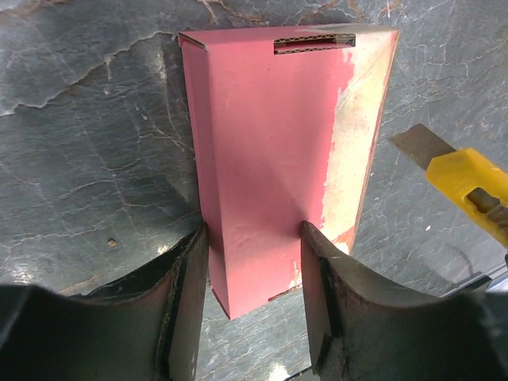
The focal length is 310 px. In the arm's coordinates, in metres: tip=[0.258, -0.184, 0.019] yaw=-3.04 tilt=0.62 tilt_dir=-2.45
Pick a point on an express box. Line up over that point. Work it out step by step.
Express box: at (262, 143)
Going straight down, the gripper lands at: (253, 231)
Error right in the image ≈ -0.004 m
Error up in the image ≈ 0.051 m
Image right, in the arm's axes = (cos(yaw), sin(yaw)) = (cos(-3.04), sin(-3.04)) = (-0.995, -0.101)
Image up, in the arm's axes = (-sin(yaw), cos(yaw)) = (0.101, -0.995)
Move = error right × image right + error up × image up = -0.004 × (-0.995, -0.101) + 0.051 × (0.101, -0.995) = (0.009, -0.050) m
Target = tip + move = (0.258, -0.184) + (0.009, -0.050) = (0.267, -0.234) m
Length of the move = √(0.009² + (-0.050)²) = 0.051 m
Lined up before moving (within 0.02 m)? 0.051 ≥ 0.02, so no
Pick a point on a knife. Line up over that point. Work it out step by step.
Knife: at (468, 186)
Going straight down, the gripper lands at: (253, 231)
Error right in the image ≈ 0.058 m
Error up in the image ≈ 0.036 m
Image right, in the arm's axes = (cos(yaw), sin(yaw)) = (cos(-3.04), sin(-3.04)) = (-0.995, -0.101)
Image up, in the arm's axes = (-sin(yaw), cos(yaw)) = (0.101, -0.995)
Move = error right × image right + error up × image up = 0.058 × (-0.995, -0.101) + 0.036 × (0.101, -0.995) = (-0.054, -0.042) m
Target = tip + move = (0.258, -0.184) + (-0.054, -0.042) = (0.204, -0.226) m
Length of the move = √((-0.054)² + (-0.042)²) = 0.068 m
Lined up before moving (within 0.02 m)? 0.068 ≥ 0.02, so no
